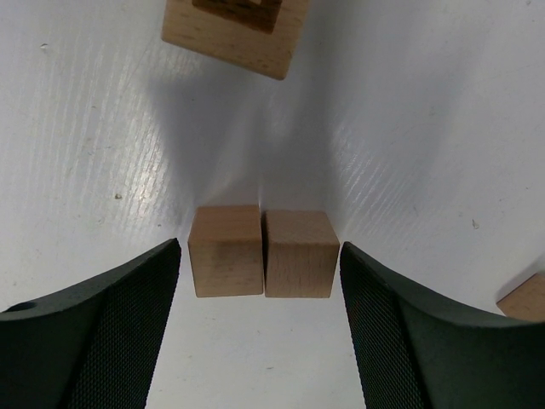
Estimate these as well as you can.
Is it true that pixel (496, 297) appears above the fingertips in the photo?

no

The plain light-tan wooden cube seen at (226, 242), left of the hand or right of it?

left

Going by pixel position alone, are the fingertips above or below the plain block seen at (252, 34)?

below

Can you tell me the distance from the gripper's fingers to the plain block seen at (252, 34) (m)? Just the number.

0.094

